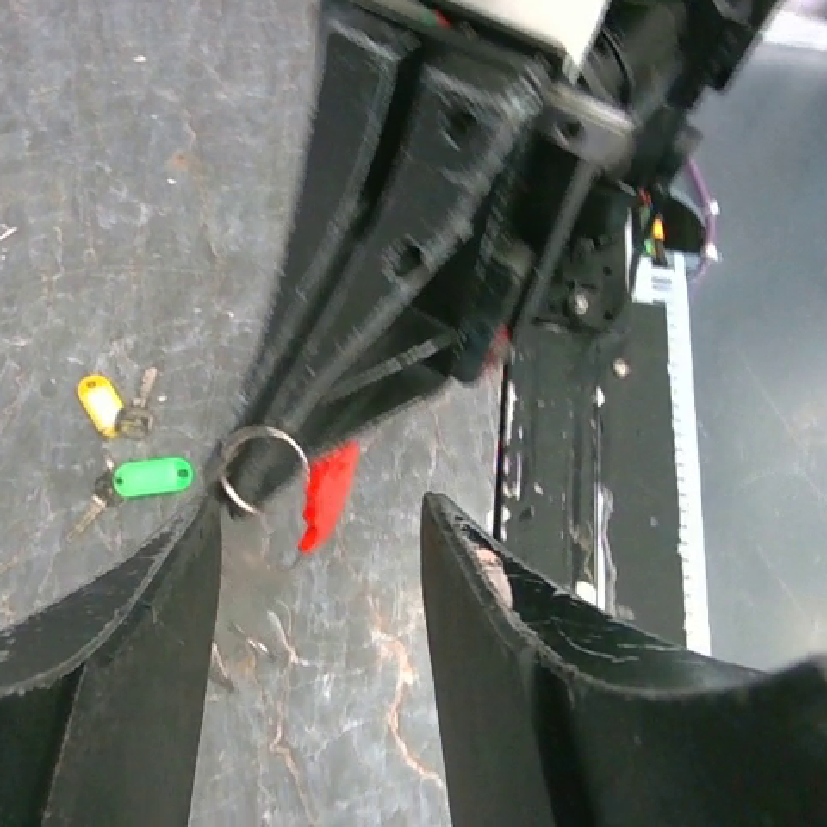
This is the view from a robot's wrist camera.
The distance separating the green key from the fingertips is 0.333 metres.
